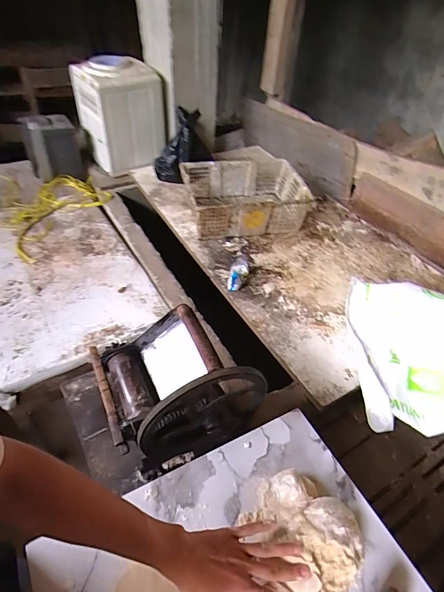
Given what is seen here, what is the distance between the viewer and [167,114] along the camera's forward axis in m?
1.696

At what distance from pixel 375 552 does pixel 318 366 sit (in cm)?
51.6

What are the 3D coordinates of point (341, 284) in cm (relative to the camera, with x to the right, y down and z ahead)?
(41.8, -4.0, 126.6)

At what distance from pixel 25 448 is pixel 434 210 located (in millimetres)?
1426

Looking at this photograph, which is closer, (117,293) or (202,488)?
(202,488)

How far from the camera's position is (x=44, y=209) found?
1.468m

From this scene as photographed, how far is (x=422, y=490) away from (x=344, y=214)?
1065 millimetres

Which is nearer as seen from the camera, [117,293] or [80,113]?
[117,293]

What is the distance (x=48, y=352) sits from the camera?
101.4 centimetres

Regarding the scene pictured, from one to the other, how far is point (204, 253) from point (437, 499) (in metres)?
1.007

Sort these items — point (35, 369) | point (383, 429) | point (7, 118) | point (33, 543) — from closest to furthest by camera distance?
1. point (33, 543)
2. point (383, 429)
3. point (35, 369)
4. point (7, 118)

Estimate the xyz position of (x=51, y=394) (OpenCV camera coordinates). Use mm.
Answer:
(-497, 287, 1051)

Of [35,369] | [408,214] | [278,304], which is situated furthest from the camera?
[408,214]

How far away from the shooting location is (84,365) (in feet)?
3.369

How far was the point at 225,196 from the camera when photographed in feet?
5.128

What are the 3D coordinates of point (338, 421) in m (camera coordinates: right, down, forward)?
(0.354, 0.381, 1.096)

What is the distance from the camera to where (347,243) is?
1.440 m

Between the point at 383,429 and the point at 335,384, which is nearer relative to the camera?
the point at 383,429

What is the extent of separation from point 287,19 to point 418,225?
104.0cm

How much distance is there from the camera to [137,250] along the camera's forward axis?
134.3 centimetres

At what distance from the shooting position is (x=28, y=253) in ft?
4.255

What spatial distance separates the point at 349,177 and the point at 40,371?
1.422 meters

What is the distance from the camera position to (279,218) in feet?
4.545
